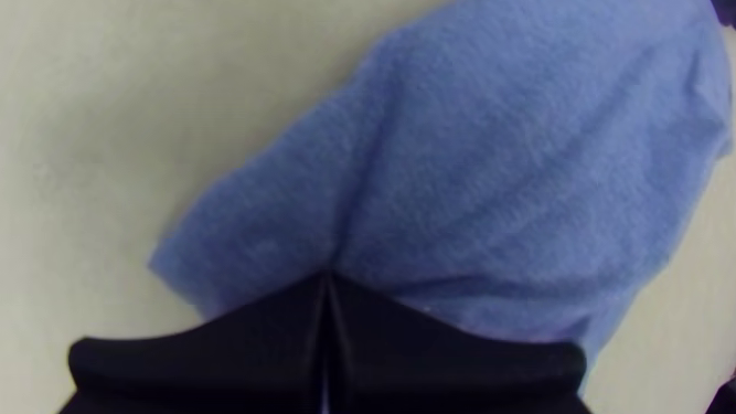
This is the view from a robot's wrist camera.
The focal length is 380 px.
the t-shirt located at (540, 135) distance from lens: 10.8 cm
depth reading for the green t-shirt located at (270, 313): Can't see any green t-shirt
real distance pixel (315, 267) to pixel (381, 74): 5.5 cm
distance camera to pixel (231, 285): 9.6 cm
